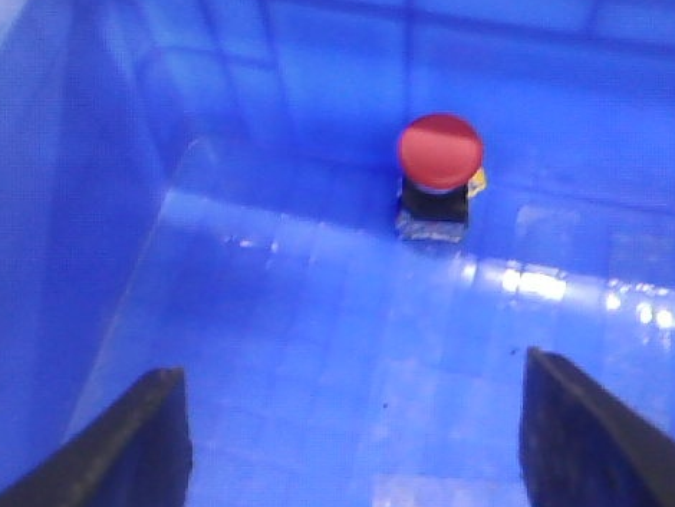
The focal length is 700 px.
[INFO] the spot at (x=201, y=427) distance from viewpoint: 341mm
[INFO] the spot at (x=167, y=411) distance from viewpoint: 105mm
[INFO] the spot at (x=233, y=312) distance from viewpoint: 362mm
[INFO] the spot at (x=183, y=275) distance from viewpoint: 372mm
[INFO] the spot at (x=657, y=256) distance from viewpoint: 354mm
